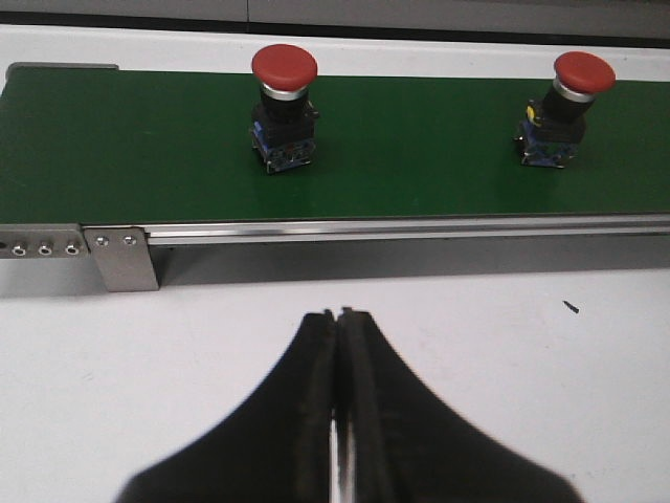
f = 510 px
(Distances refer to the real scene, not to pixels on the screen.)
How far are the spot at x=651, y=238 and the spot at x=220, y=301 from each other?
361 mm
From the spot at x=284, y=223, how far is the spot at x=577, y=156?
227 mm
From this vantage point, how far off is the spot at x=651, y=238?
440 mm
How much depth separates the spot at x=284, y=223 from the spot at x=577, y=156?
65 mm
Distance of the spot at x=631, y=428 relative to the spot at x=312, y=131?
280 mm
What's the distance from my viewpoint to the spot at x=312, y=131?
326 mm
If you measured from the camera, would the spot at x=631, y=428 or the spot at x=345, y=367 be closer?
The spot at x=345, y=367
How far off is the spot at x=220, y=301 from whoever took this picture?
358 mm
